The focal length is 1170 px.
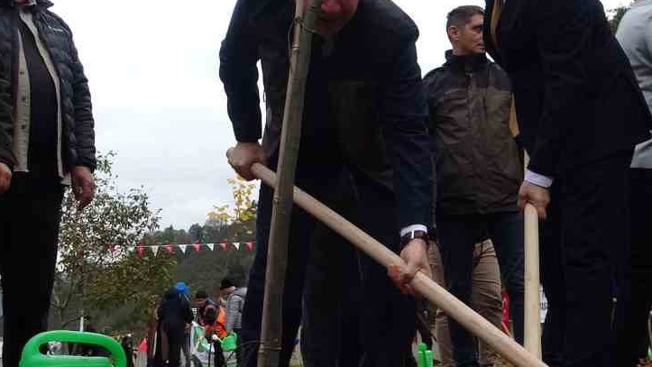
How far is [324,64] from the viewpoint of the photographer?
14.7 ft

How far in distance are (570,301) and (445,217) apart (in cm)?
208

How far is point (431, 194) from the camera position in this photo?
175 inches

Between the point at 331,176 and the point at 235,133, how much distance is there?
42cm

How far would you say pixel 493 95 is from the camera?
6765mm

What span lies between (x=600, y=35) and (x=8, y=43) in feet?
8.41

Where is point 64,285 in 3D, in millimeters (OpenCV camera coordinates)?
(-7330, 2849, 33450)

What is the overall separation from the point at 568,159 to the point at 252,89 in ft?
4.14

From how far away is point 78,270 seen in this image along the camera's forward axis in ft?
98.6

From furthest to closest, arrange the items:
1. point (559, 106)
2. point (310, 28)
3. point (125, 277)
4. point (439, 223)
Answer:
1. point (125, 277)
2. point (439, 223)
3. point (559, 106)
4. point (310, 28)

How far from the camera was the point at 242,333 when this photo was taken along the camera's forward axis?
4566mm

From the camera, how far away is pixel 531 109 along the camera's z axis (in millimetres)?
4732

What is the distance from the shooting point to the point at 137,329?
1488 inches

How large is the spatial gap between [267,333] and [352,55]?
6.20 feet

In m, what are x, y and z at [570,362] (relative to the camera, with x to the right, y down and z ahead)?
(0.92, 0.67, 4.42)

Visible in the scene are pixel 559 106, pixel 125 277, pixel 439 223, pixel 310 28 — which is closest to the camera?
pixel 310 28

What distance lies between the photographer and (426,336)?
10.6 meters

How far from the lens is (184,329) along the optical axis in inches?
739

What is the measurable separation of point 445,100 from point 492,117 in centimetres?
32

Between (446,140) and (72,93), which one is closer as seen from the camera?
(72,93)

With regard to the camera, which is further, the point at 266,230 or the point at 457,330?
the point at 457,330

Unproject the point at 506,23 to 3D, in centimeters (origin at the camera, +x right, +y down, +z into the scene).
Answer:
(71, -63, 457)

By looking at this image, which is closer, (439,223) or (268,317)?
(268,317)
